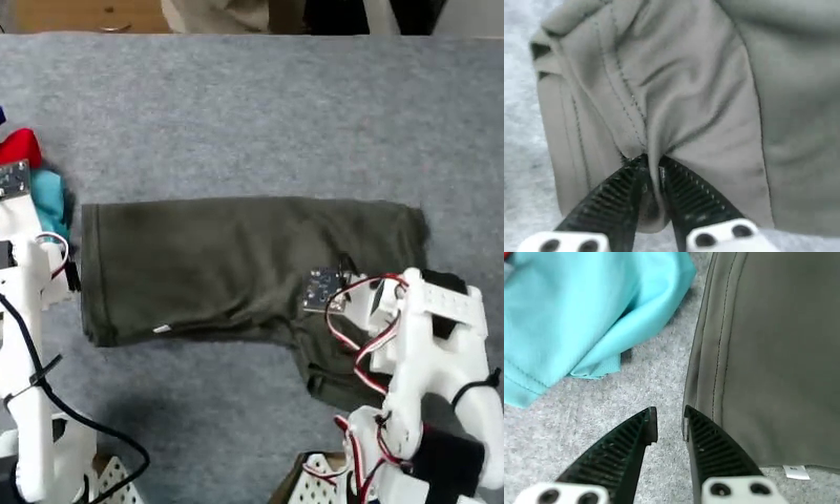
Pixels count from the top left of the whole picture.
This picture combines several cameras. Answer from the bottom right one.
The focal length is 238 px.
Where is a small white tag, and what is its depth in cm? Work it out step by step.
Position in the image: (796, 471)
Edges: (785, 472), (807, 472)
Apparent size = 807 - 785 = 22 px
Actual size: about 1.6 cm
Distance = focal length * actual size / apparent size = 238 * 1.6 / 22 = 17.3 cm
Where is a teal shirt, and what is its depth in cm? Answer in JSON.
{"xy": [583, 309], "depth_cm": 11.5}
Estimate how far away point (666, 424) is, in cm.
18.0
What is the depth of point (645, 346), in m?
0.168
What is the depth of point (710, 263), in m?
0.157
